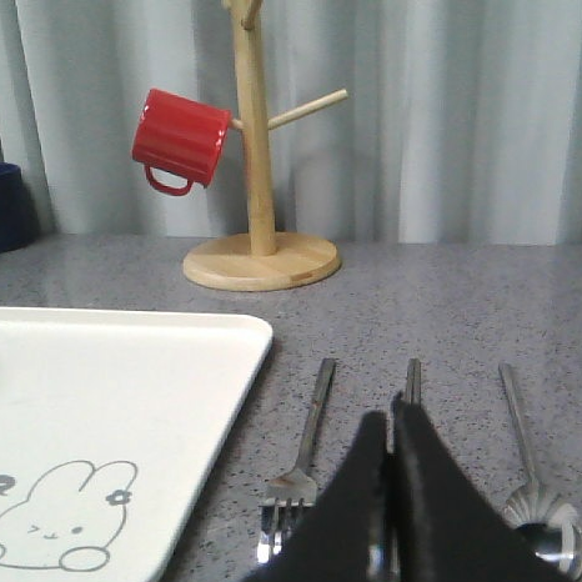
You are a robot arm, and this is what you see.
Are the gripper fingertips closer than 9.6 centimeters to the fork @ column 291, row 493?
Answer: nope
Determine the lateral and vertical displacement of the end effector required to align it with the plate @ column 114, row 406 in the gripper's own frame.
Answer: Move 165 millimeters left and 126 millimeters down.
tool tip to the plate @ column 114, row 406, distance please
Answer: Distance is 304 millimeters.
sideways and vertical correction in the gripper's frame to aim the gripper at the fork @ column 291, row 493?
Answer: Go 46 millimeters left and 118 millimeters down.
